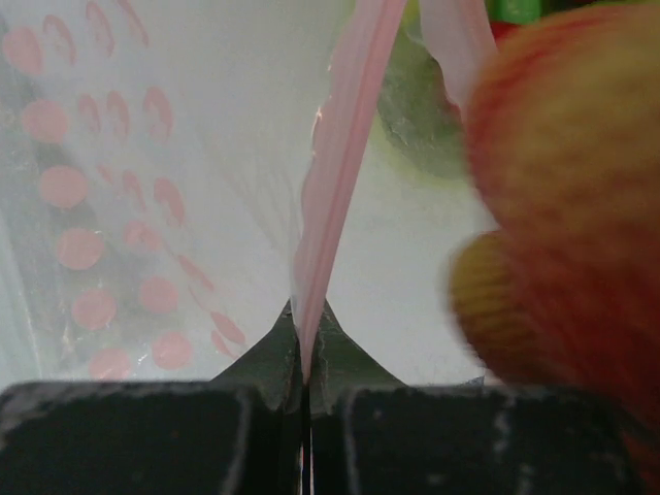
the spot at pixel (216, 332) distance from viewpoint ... 13.3 in.
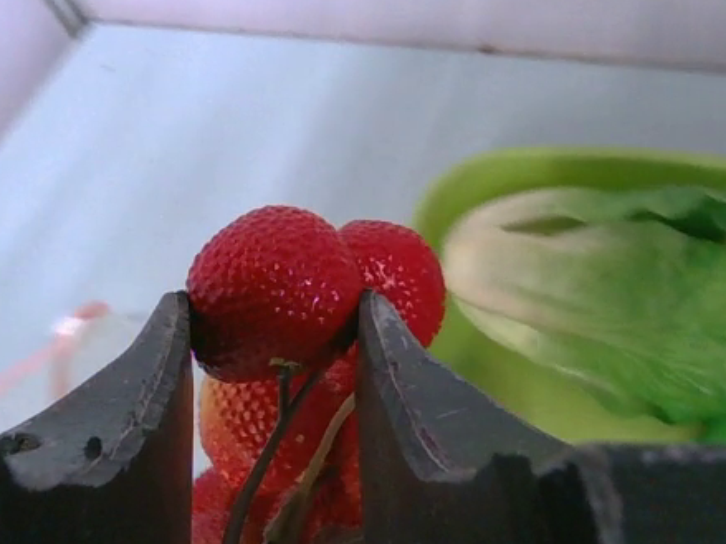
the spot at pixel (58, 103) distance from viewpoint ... 30.0 in.
